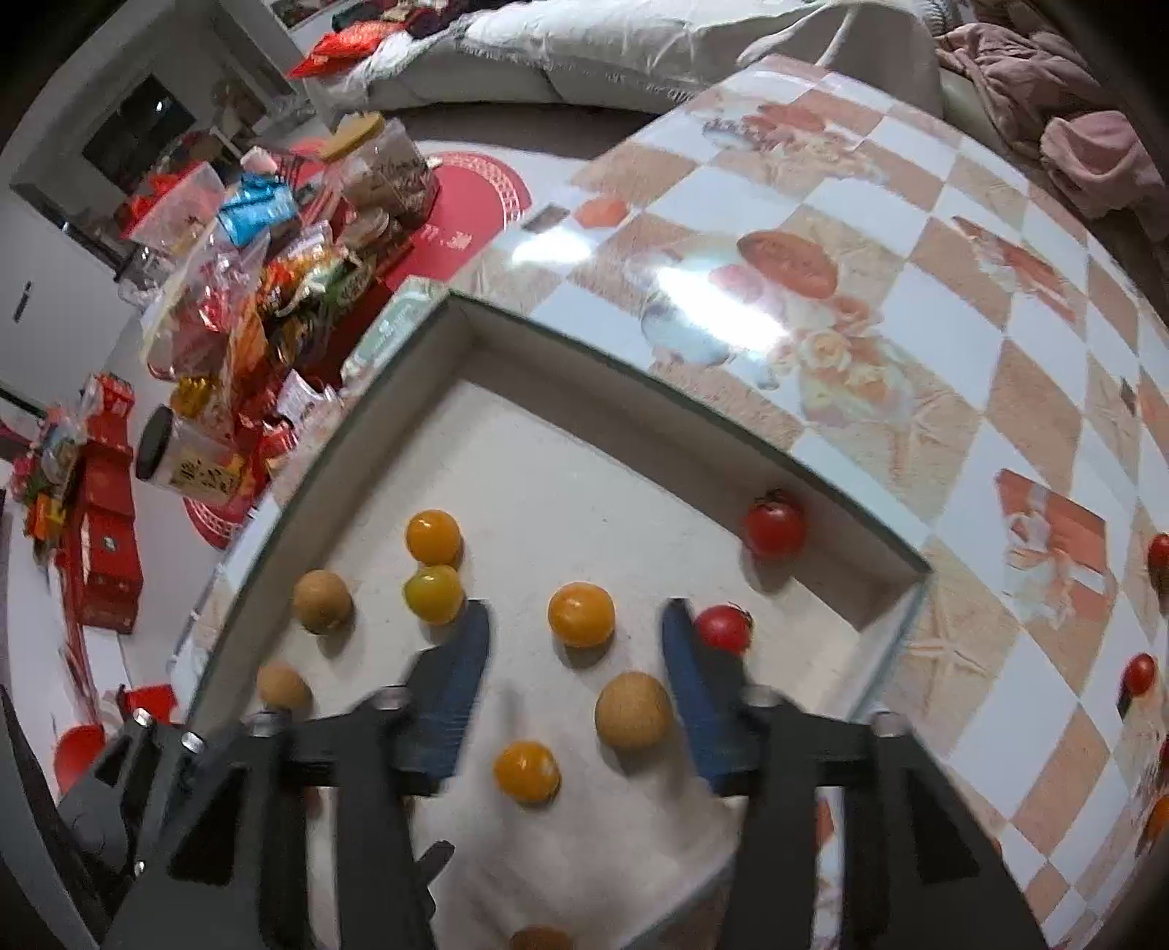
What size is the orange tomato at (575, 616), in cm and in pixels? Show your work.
Real span ≈ 2.2 cm
Edges: (546, 616), (615, 616)
Span in pixels = 615 − 546 = 69 px
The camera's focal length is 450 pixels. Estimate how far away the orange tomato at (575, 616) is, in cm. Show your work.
Distance = focal length × real span / span in pixels = 450 × 2.2 / 69 = 14.3 cm
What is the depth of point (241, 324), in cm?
41.2
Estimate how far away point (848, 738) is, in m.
0.07
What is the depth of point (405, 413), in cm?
19.1
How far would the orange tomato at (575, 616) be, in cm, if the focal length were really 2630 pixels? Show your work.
Distance = focal length × real span / span in pixels = 2630 × 2.2 / 69 = 83.9 cm
